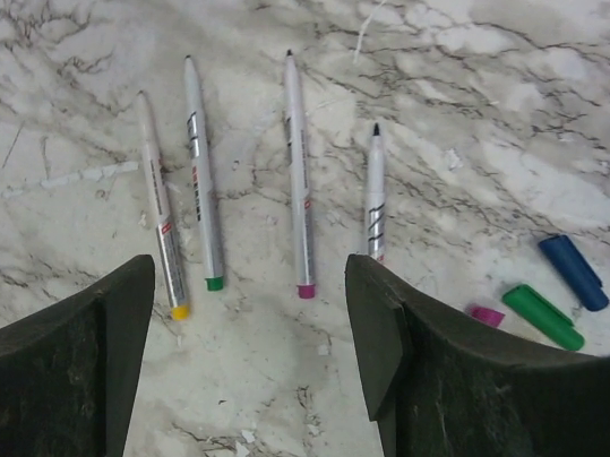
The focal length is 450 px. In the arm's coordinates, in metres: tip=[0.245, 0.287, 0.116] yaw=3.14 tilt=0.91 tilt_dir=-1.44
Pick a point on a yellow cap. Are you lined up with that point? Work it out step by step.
Yellow cap: pixel (181, 312)
Where the gripper would land if lowered vertically: (285, 243)
Offset right in the image ≈ -0.058 m
Offset up in the image ≈ -0.038 m
Image right, in the arm's axes = (cos(yaw), sin(yaw)) = (cos(3.14), sin(3.14)) = (-1.000, 0.002)
Image up, in the arm's axes = (-sin(yaw), cos(yaw)) = (-0.002, -1.000)
Move = offset right × image right + offset up × image up = -0.058 × (-1.000, 0.002) + (-0.038) × (-0.002, -1.000) = (0.058, 0.038) m
Goal = tip + move = (0.245, 0.287) + (0.058, 0.038) = (0.303, 0.325) m
Distance to move = √(0.058² + 0.038²) = 0.069 m
Lined up (within 0.02 m)? 0.069 ≥ 0.02, so no
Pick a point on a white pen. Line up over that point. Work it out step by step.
White pen: pixel (206, 206)
Where the gripper would land if lowered vertically: (285, 243)
Offset right in the image ≈ -0.042 m
Offset up in the image ≈ 0.021 m
Image right, in the arm's axes = (cos(yaw), sin(yaw)) = (cos(3.14), sin(3.14)) = (-1.000, 0.002)
Image up, in the arm's axes = (-sin(yaw), cos(yaw)) = (-0.002, -1.000)
Move = offset right × image right + offset up × image up = -0.042 × (-1.000, 0.002) + 0.021 × (-0.002, -1.000) = (0.042, -0.021) m
Goal = tip + move = (0.245, 0.287) + (0.042, -0.021) = (0.287, 0.266) m
Distance to move = √(0.042² + (-0.021)²) = 0.047 m
Lined up already (within 0.02 m)? 0.047 ≥ 0.02, so no
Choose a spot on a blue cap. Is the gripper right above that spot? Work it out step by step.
Blue cap: pixel (560, 251)
Where the gripper would land if lowered vertically: (285, 243)
Offset right in the image ≈ 0.136 m
Offset up in the image ≈ -0.004 m
Image right, in the arm's axes = (cos(yaw), sin(yaw)) = (cos(3.14), sin(3.14)) = (-1.000, 0.002)
Image up, in the arm's axes = (-sin(yaw), cos(yaw)) = (-0.002, -1.000)
Move = offset right × image right + offset up × image up = 0.136 × (-1.000, 0.002) + (-0.004) × (-0.002, -1.000) = (-0.136, 0.004) m
Goal = tip + move = (0.245, 0.287) + (-0.136, 0.004) = (0.109, 0.291) m
Distance to move = √((-0.136)² + 0.004²) = 0.136 m
Lined up (within 0.02 m)? 0.136 ≥ 0.02, so no
